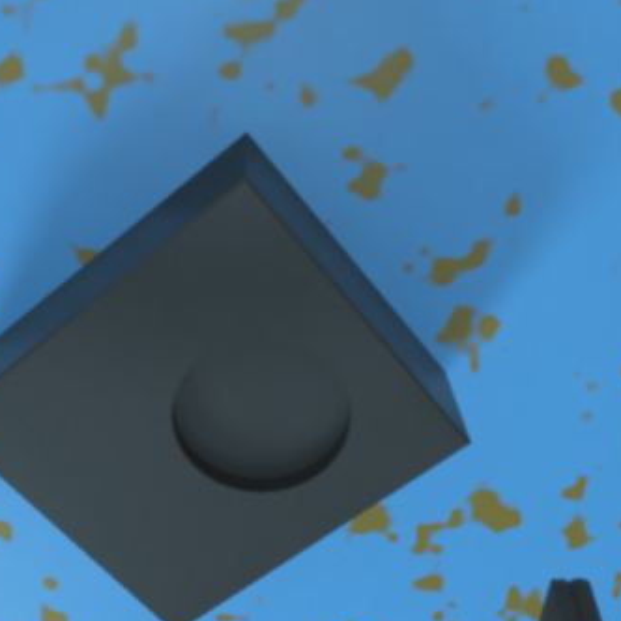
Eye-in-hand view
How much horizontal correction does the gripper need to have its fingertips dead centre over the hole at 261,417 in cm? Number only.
1.6
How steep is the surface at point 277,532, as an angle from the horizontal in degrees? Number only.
0
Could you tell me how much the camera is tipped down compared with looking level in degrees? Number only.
66
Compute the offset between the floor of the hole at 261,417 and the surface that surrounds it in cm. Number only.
0.4
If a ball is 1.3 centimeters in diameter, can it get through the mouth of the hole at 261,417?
yes
